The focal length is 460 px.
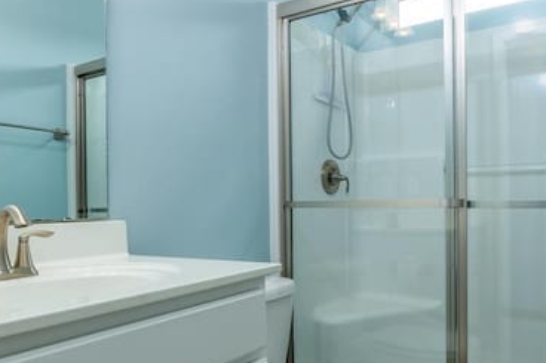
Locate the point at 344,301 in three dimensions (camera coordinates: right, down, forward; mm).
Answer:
(319, 532, 1994)

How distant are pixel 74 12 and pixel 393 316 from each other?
62.5 inches

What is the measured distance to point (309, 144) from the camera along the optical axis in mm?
2056

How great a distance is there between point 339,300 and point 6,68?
1.49 meters

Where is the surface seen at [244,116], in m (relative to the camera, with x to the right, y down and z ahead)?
(-0.11, -0.26, 1.84)

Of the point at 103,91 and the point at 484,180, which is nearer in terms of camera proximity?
the point at 103,91

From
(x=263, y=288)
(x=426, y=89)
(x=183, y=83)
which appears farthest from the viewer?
(x=426, y=89)

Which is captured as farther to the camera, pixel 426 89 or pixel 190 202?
pixel 426 89

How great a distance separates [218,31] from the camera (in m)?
1.74

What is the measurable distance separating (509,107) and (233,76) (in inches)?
43.5

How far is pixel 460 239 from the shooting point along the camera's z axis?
5.20 feet

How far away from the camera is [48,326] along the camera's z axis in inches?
23.9

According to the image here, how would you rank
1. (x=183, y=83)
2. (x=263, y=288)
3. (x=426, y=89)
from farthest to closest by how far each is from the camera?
(x=426, y=89), (x=183, y=83), (x=263, y=288)

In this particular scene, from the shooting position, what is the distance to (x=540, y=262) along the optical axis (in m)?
1.81

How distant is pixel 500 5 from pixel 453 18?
0.30m

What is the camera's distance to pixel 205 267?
40.9 inches

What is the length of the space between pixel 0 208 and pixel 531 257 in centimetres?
185

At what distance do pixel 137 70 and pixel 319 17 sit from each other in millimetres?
935

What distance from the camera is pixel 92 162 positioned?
1292mm

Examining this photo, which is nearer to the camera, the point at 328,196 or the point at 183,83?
the point at 183,83

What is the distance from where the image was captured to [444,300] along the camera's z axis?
66.7 inches

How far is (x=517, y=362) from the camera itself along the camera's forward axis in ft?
5.76

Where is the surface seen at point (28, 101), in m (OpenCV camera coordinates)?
(-0.61, -0.20, 1.18)
